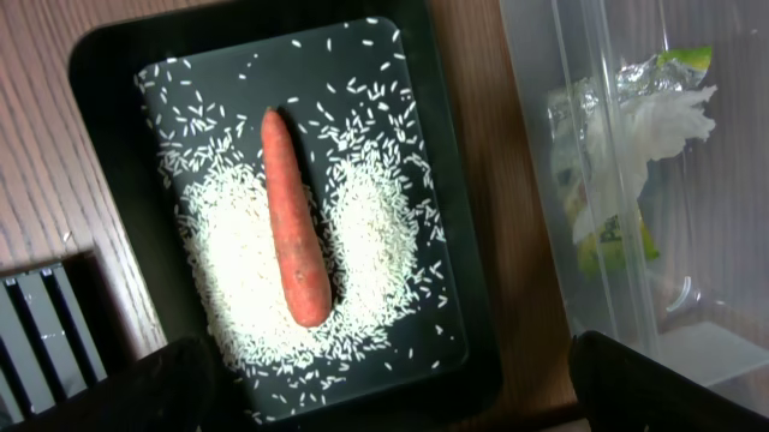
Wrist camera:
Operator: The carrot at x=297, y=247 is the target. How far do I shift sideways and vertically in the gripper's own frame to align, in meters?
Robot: 0.054 meters left, 0.050 meters down
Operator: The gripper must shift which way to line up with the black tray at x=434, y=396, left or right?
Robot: right
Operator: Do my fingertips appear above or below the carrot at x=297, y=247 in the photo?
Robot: below
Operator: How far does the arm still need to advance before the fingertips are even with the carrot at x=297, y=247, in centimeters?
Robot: 13.5 centimeters
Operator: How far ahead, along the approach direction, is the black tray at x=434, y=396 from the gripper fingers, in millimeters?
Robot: 122 millimeters
